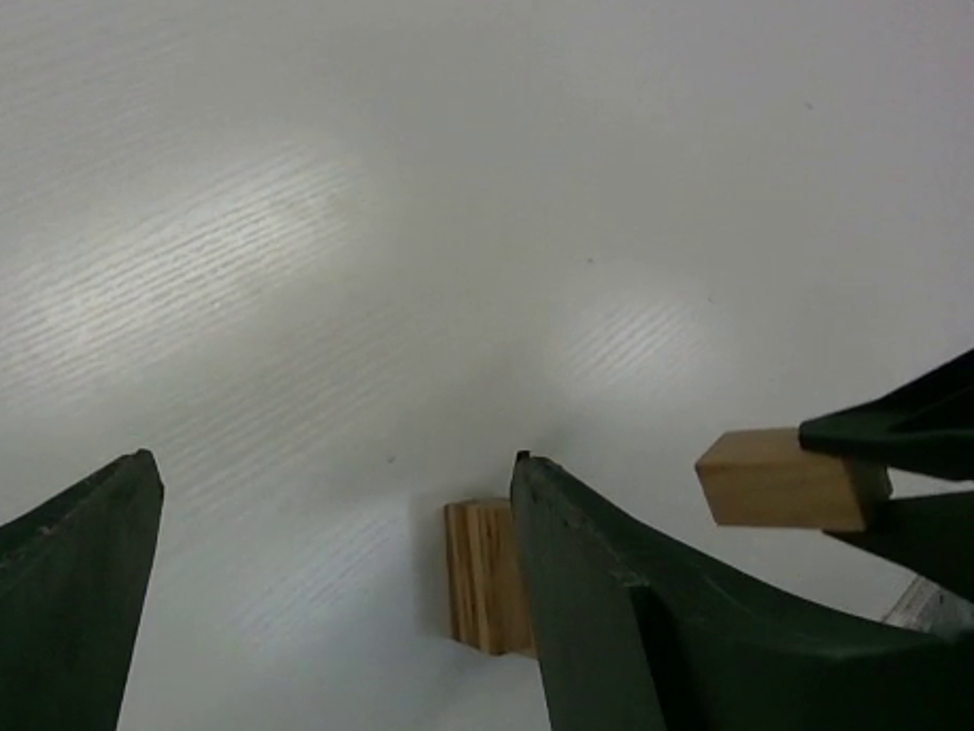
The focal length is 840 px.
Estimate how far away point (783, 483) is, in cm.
31.1
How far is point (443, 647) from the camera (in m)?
0.355
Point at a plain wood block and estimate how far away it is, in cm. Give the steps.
Pixel: (760, 481)
Edges: (790, 526), (796, 430)
Size in the image = sqrt((796 - 790)^2 + (526 - 430)^2) = 96 px
Actual size ≈ 3.7 cm
Depth = focal length * actual size / size in the image = 840 * 3.7 / 96 = 32.4 cm
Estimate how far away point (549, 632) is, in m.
0.121
